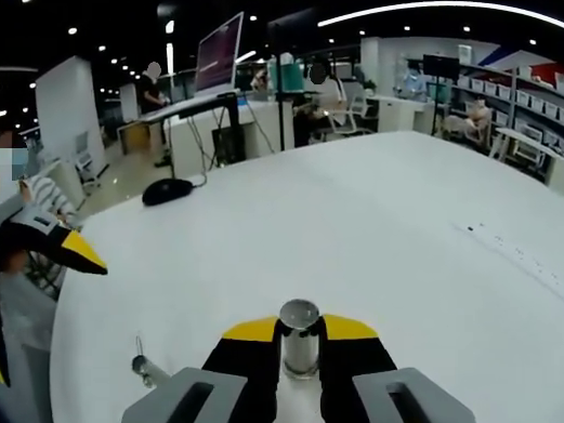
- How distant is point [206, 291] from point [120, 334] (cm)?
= 11.1
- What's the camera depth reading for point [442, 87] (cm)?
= 280.7
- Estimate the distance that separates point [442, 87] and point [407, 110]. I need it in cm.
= 109.8
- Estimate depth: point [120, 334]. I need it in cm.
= 16.6
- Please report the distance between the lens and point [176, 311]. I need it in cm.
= 19.8
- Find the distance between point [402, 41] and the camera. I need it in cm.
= 402.6
